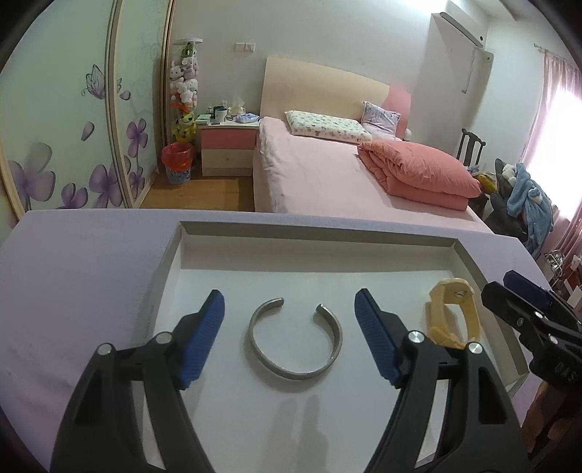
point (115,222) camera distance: 20.8 centimeters
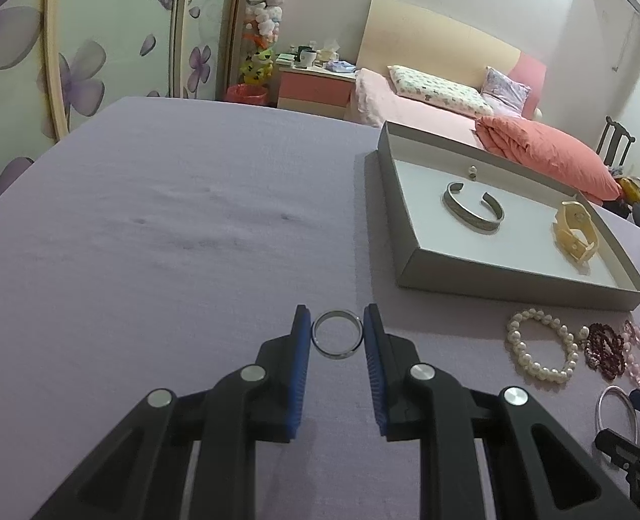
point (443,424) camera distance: 5.9 centimeters
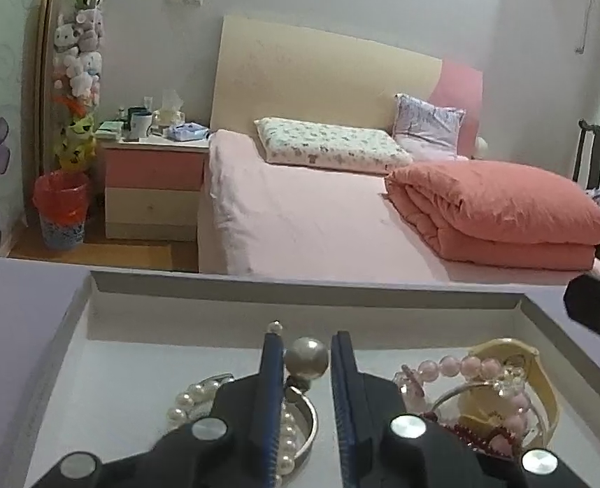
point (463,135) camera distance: 228.3 centimeters
